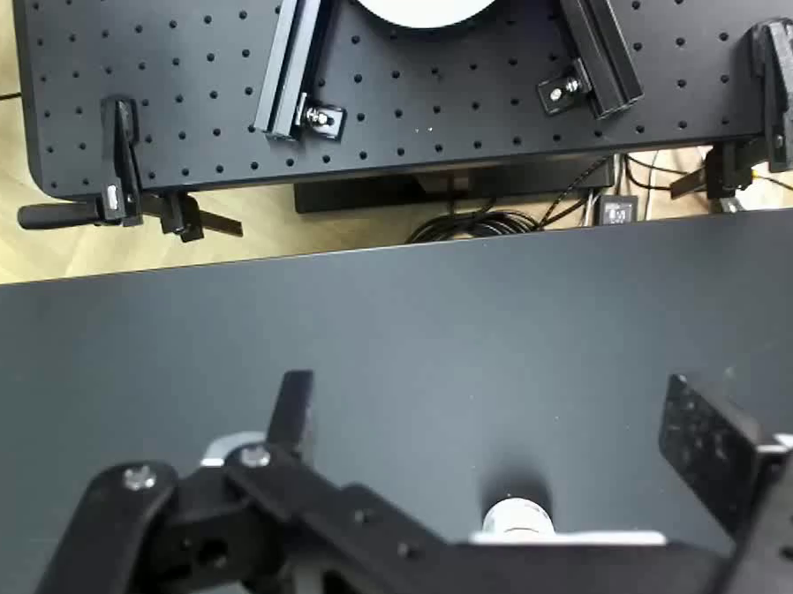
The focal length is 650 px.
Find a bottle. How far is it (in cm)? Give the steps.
Pixel: (518, 515)
Edge pixels: (484, 517), (552, 521)
Span in pixels = √((552 - 484)² + (521 - 517)²) = 68 px
Physical span ≈ 5.1 cm
Depth = focal length · physical span / span in pixels = 650 · 5.1 / 68 = 48.7 cm
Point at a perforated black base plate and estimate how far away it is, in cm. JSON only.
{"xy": [405, 115], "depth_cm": 50.8}
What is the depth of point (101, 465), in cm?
57.8
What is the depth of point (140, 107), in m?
0.54
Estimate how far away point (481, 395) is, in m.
0.52
